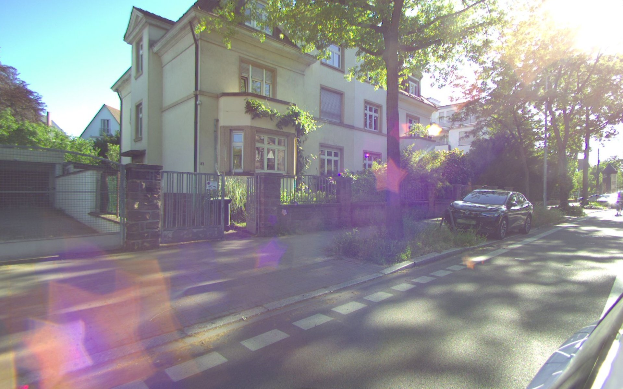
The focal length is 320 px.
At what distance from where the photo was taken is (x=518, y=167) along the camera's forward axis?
26.7 m

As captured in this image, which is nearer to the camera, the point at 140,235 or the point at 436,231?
the point at 140,235

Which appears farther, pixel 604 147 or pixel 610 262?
pixel 604 147

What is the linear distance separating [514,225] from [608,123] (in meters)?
29.7

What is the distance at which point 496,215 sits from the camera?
1045 cm

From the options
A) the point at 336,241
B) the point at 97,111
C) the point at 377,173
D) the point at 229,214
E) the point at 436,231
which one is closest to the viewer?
the point at 336,241

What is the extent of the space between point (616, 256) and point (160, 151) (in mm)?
17344

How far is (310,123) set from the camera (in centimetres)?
1594

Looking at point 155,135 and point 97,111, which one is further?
point 97,111

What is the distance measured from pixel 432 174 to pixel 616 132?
87.6 ft

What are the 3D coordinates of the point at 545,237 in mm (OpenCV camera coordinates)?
(8172, 1534, 11048)

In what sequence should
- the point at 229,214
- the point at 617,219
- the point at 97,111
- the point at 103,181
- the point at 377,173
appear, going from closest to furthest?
the point at 103,181
the point at 229,214
the point at 377,173
the point at 617,219
the point at 97,111

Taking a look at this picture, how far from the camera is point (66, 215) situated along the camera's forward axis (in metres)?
13.6

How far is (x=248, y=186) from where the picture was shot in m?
10.3

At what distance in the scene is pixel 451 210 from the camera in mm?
9727

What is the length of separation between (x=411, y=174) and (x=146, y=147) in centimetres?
1281

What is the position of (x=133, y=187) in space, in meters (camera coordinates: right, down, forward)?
(-3.71, -0.06, 6.85)

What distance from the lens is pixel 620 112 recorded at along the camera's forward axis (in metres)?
29.0

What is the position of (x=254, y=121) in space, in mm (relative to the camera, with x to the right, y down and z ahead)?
(-2198, -2793, 13450)

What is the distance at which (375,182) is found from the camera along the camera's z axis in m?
12.6

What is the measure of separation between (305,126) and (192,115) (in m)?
5.06

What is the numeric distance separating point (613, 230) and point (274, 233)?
1350 cm

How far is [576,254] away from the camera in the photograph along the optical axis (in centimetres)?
796
